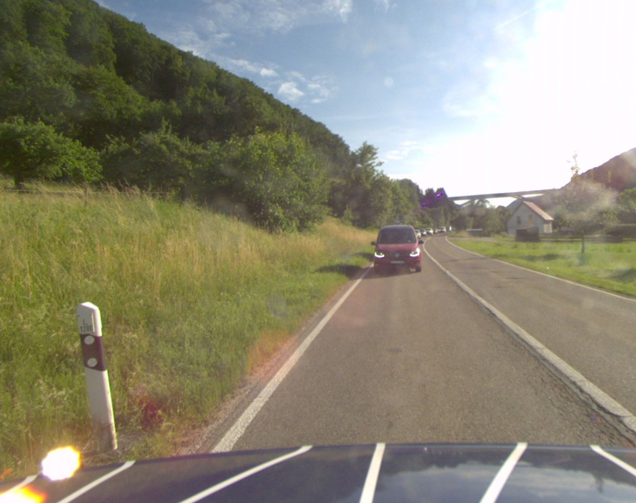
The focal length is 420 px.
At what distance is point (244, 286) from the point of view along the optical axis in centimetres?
1053

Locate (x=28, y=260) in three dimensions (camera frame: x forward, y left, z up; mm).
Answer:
(7794, 4692, -121)

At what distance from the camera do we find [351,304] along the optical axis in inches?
380

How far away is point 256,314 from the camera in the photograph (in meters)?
7.51

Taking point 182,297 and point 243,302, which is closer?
point 182,297

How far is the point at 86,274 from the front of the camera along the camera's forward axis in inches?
289

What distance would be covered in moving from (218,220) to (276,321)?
11.6 metres

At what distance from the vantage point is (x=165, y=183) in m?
36.9

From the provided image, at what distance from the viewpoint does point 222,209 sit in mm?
22544

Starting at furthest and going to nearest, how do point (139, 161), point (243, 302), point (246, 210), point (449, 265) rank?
1. point (139, 161)
2. point (246, 210)
3. point (449, 265)
4. point (243, 302)

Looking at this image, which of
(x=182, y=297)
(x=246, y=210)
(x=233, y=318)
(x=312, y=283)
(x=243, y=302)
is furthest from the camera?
(x=246, y=210)

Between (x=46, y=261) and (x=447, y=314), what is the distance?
747cm

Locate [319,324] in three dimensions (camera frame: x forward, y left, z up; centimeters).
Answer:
(788, -10, -134)

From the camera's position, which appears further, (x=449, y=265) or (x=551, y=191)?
(x=551, y=191)

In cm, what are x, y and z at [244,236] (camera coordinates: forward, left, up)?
(1632, 261, 58)

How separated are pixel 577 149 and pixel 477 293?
22.4 meters

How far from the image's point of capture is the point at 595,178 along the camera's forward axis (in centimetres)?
2457

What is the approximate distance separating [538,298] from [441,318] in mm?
3012

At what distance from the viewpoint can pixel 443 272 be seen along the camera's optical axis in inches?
604

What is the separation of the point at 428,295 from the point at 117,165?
35130mm

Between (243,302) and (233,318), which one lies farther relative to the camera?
(243,302)

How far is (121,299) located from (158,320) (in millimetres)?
1168

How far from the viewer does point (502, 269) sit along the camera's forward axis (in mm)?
15271
